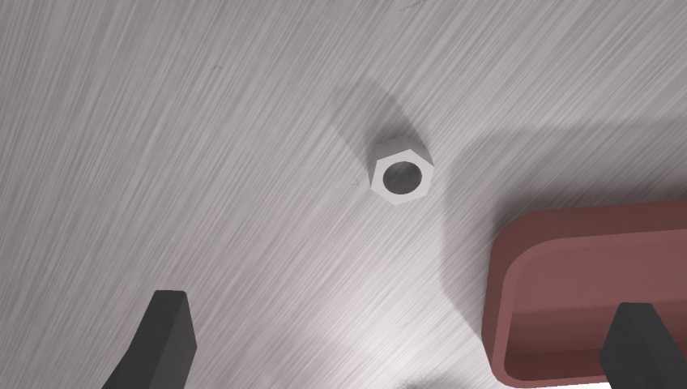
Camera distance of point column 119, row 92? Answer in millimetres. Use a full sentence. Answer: Point column 119, row 92 lies at roughly 169 millimetres from the camera.
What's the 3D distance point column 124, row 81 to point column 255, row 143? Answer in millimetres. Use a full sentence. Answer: A string stretched from point column 124, row 81 to point column 255, row 143 would measure 44 millimetres.
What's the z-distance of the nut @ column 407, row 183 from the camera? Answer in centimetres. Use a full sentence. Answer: From the lens, the nut @ column 407, row 183 is about 18.7 centimetres away.
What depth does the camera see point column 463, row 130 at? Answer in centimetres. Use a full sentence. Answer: Relative to the camera, point column 463, row 130 sits at a depth of 18.2 centimetres.
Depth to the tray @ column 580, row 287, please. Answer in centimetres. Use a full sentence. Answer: The tray @ column 580, row 287 sits 22.1 centimetres from the camera.
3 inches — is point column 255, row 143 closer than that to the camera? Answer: No.
